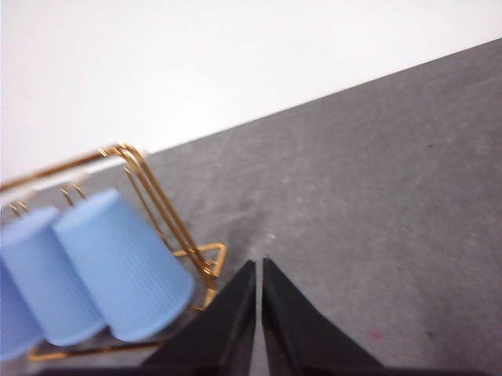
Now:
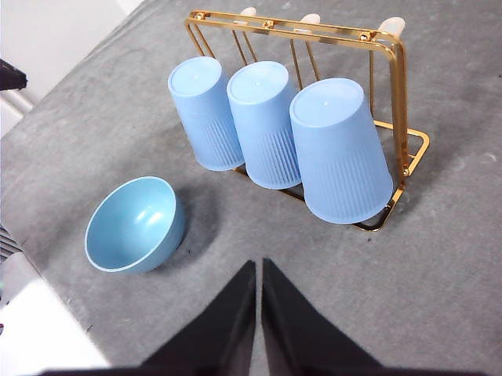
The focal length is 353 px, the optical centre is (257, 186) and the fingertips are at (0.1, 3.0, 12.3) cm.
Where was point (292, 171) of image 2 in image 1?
[92, 310]
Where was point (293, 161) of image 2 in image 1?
[87, 298]
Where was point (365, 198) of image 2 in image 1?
[166, 291]
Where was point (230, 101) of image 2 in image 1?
[1, 248]
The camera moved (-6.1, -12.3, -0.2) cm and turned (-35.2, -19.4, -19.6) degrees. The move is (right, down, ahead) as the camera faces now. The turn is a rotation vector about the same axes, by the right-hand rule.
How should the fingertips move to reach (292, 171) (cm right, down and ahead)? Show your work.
Same point in image 1: (92, 310)
Lens distortion: small
Corrected for the turn = (92, 310) rotated by (35.2, 19.4, 19.6) degrees = (229, 48)
Parallax in y = 48 - 171 = -123 px
Pixels from centre = 48 - 186 = -138 px
Depth = (focal length * move down - pixels from centre * move ahead) / parallax = (353 * (-12.3) - (-138) * (-0.2)) / (-123) = (-4341.9 - 27.6) / (-123) = -4369.5 / (-123) = 35.5 cm
Right of the camera = (x - centre x) * depth / focal length = (292 - 257) * 35.5 / 353 = 3.5 cm
Down from the camera = (y - centre y) * depth / focal length = (171 - 186) * 35.5 / 353 = -1.5 cm
Offset = (right, down, depth) - fingertips = (3.5, -1.5, 35.5) - (0.1, 3.0, 12.3) = (3.4, -4.5, 23.2) cm
Between the fingers? no
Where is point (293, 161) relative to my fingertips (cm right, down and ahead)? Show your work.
Same point in image 1: (87, 298)
Lens distortion: small
Corrected for the turn = (87, 298) rotated by (35.2, 19.4, 19.6) degrees = (227, 35)
Parallax in y = 35 - 161 = -126 px
Pixels from centre = 35 - 186 = -151 px
Depth = (focal length * move down - pixels from centre * move ahead) / parallax = (353 * (-12.3) - (-151) * (-0.2)) / (-126) = (-4341.9 - 30.2) / (-126) = -4372.1 / (-126) = 34.7 cm
Right of the camera = (x - centre x) * depth / focal length = (293 - 257) * 34.7 / 353 = 3.5 cm
Down from the camera = (y - centre y) * depth / focal length = (161 - 186) * 34.7 / 353 = -2.5 cm
Offset = (right, down, depth) - fingertips = (3.5, -2.5, 34.7) - (0.1, 3.0, 12.3) = (3.4, -5.5, 22.4) cm
Between the fingers? no
